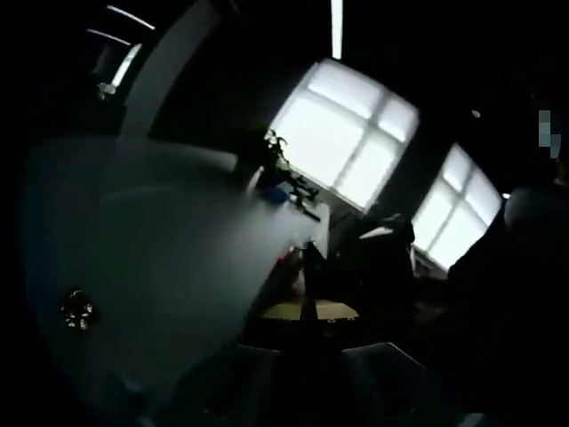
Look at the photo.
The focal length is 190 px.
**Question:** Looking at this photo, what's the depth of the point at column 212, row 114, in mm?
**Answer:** 2168 mm

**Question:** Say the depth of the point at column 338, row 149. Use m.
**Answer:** 2.257 m

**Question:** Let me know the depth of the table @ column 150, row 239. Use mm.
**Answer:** 281 mm

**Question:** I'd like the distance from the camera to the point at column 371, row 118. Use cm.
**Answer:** 211.8 cm

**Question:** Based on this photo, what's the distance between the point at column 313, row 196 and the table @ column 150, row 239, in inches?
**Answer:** 53.7 in

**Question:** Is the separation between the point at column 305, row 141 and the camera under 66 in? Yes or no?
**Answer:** No

